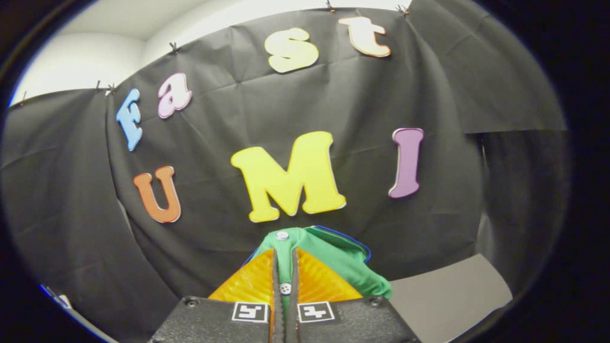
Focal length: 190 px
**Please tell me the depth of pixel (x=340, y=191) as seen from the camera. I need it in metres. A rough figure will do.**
About 0.68 m.

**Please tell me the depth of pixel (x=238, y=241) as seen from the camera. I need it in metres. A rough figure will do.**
About 0.73 m.

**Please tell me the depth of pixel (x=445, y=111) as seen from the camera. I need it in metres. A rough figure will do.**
About 0.57 m.

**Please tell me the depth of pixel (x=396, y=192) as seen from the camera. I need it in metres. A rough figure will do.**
About 0.68 m.

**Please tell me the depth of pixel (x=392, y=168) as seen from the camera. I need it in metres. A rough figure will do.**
About 0.66 m.

